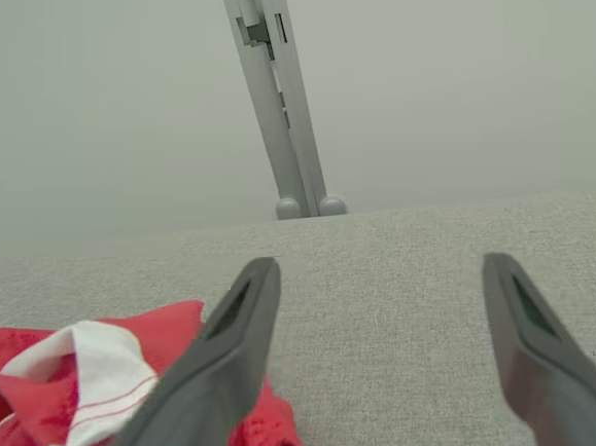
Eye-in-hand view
Input: Kindly provide the distance between point (244, 153) and point (315, 376). Answer in centimeters.
Output: 52.7 cm
Input: Distance between point (589, 183) and point (398, 234) please
Answer in centimeters.
Output: 42.3 cm
Input: From where this photo was taken, how far away is point (398, 234) in centimeters?
Output: 39.4 cm
Input: Pick the nearer of point (159, 174) and point (315, 376).
Output: point (315, 376)
Input: how far point (442, 116) from point (561, 116)
Answer in centimeters.
Output: 15.3 cm
